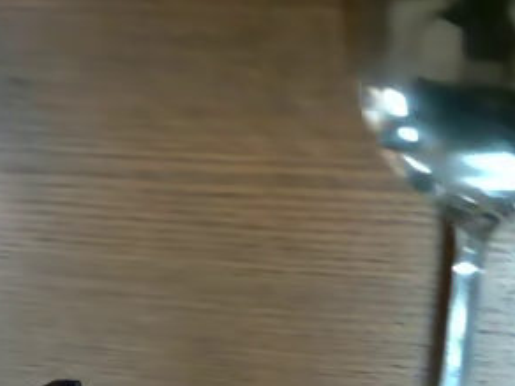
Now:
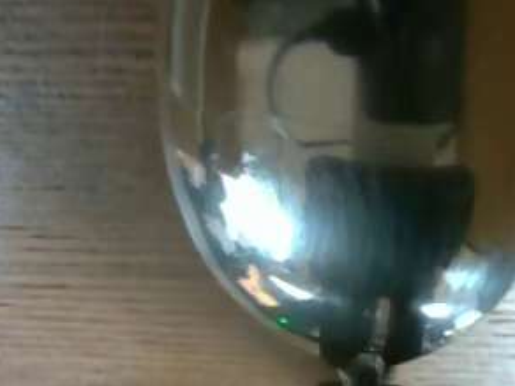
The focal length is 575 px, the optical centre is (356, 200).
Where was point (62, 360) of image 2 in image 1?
[216, 264]
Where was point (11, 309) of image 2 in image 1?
[187, 217]
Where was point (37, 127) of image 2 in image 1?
[247, 65]
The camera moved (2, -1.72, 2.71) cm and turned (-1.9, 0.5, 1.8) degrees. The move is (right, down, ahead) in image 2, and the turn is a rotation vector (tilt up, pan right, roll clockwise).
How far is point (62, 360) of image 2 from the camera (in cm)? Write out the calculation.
Same point in image 1: (216, 264)
Lens distortion: small
With the camera's turn undone = (216, 264) rotated by (1.9, -0.5, -1.8) degrees = (213, 249)
Disparity in x = 213 − 62 = 151 px
Pixels from centre = 213 − 356 = -143 px
Depth = (focal length × move right − pixels from centre × move ahead) ÷ disparity = (575 × 2 − (-143) × 2.71) ÷ 151 = (1150 − (-387.53)) ÷ 151 = 1537.53 ÷ 151 = 10.2 cm
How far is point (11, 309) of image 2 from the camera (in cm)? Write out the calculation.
Same point in image 1: (187, 217)
Lens distortion: small
With the camera's turn undone = (187, 217) rotated by (1.9, -0.5, -1.8) degrees = (182, 203)
Disparity in x = 182 − 11 = 171 px
Pixels from centre = 182 − 356 = -174 px
Depth = (focal length × move right − pixels from centre × move ahead) ÷ disparity = (575 × 2 − (-174) × 2.71) ÷ 171 = (1150 − (-471.54)) ÷ 171 = 1621.54 ÷ 171 = 9.5 cm
